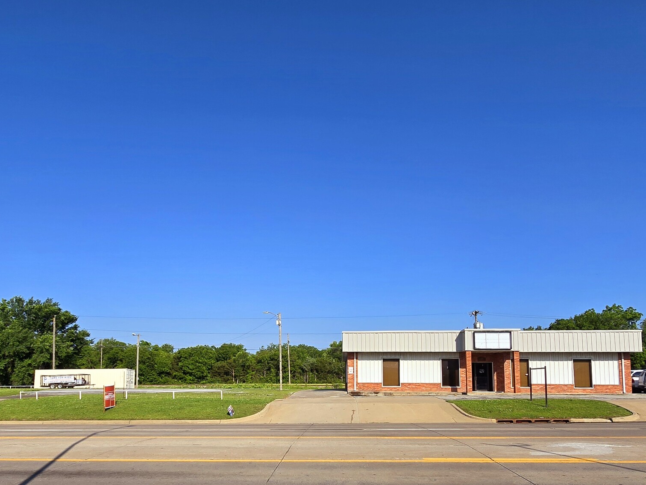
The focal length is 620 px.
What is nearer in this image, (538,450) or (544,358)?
(538,450)

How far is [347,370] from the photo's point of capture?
153 feet

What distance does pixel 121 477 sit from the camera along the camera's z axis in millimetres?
14074

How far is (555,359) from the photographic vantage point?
151ft

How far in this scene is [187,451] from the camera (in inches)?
719

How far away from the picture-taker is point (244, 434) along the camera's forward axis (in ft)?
75.8

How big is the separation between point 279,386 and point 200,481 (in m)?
52.7

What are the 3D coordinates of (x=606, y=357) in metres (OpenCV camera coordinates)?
(20.41, 8.34, 46.09)

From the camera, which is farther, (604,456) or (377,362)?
(377,362)

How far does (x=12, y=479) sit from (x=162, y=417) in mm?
15830

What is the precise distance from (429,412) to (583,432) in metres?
9.13

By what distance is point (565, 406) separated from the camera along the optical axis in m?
31.5

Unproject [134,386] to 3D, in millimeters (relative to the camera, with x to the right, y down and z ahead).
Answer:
(-22722, 17410, 72912)

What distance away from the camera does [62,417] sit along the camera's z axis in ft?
97.7

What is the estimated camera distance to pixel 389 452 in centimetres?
1783

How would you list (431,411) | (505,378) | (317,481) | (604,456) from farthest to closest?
(505,378) > (431,411) > (604,456) > (317,481)

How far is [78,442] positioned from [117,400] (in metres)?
15.9

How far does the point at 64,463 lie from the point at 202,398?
22.3m

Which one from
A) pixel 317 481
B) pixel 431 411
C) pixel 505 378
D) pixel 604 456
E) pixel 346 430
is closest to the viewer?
pixel 317 481

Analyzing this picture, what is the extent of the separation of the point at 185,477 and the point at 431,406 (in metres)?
21.3

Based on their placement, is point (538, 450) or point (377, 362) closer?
point (538, 450)

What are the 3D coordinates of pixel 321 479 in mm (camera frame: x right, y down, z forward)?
(-53, 5262, 13701)

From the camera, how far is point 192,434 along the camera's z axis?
2335 centimetres
